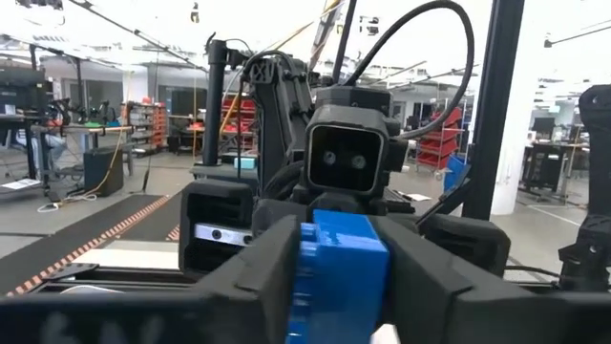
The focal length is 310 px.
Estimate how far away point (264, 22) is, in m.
4.981
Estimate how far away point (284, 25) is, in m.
4.947
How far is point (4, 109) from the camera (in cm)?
347.0
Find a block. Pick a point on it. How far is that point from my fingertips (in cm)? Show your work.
Where the fingertips would meet: at (336, 229), depth ≈ 11.0 cm
Block: at (340, 272), depth ≈ 8.8 cm
Ahead = object depth - fingertip depth = 8.8 - 11.0 = -2.2 cm
Right of the fingertips ≈ -0.1 cm
Down from the fingertips ≈ 0.9 cm
Total distance = √(ahead² + right² + down²) = √((-2.2)² + (-0.1)² + 0.9²) = 2.4 cm
